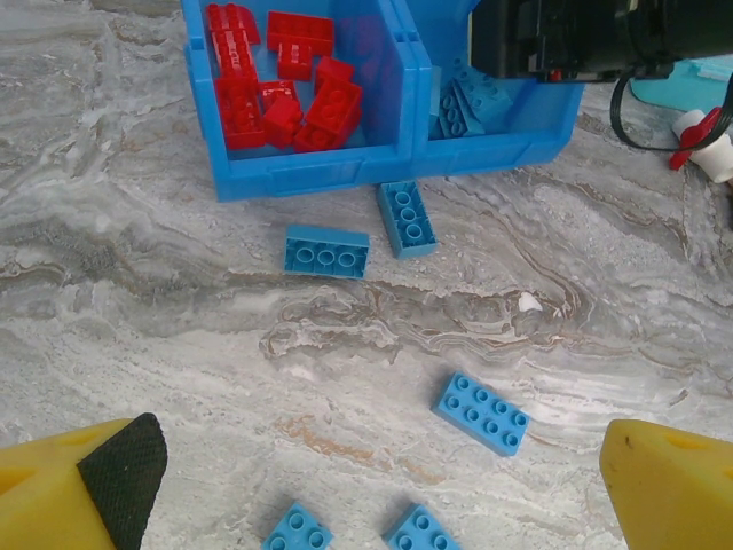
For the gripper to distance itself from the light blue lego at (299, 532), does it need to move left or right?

right

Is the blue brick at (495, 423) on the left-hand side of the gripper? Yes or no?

No

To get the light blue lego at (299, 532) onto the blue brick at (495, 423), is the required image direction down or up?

up

